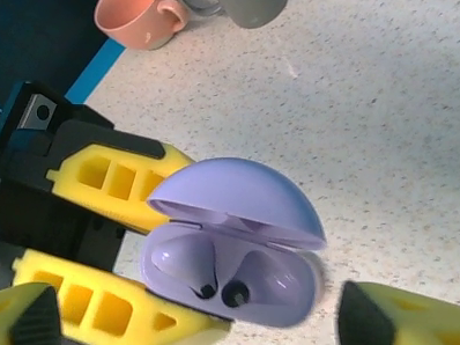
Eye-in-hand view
Am I, at my fingertips, closer than 1.2 cm to the case at (x=231, y=254)? Write 1 for yes and 0 for no. 0
